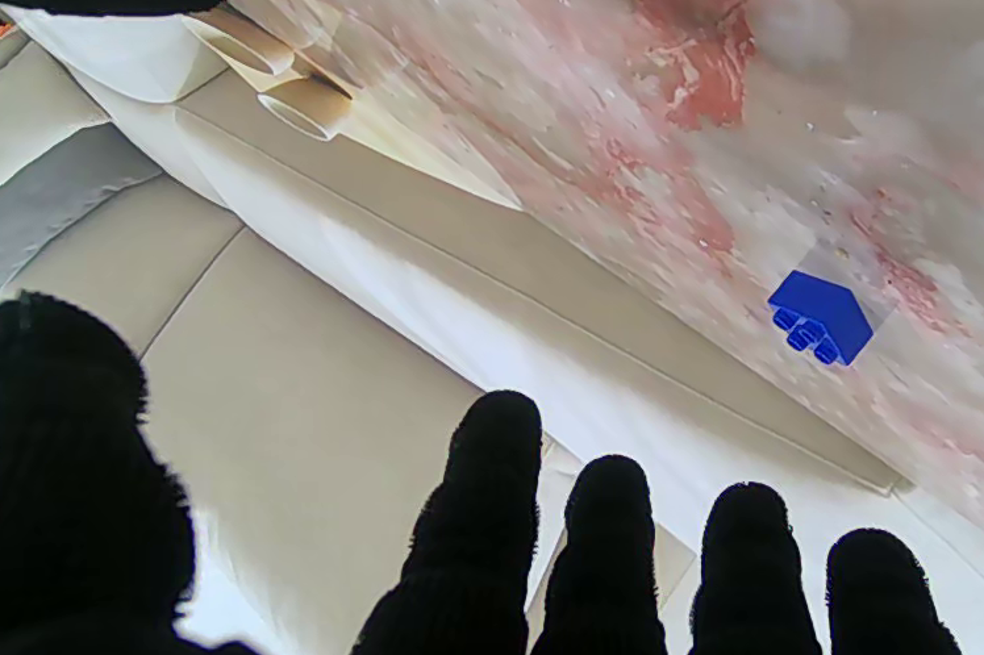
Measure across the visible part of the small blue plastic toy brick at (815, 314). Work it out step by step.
True span ~ 4.2 cm
Edges: (781, 285), (859, 351)
Span in pixels = sqrt((859 - 781)**2 + (351 - 285)**2) = 102 px
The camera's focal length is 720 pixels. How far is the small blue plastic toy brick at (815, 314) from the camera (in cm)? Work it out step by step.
Distance = focal length * true span / span in pixels = 720 * 4.2 / 102 = 29.6 cm
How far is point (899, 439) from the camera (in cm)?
37.6
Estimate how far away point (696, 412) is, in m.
0.488
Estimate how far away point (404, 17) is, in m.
0.394
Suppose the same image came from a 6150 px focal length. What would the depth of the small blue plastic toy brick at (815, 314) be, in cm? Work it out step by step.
Distance = focal length * true span / span in pixels = 6150 * 4.2 / 102 = 253.2 cm
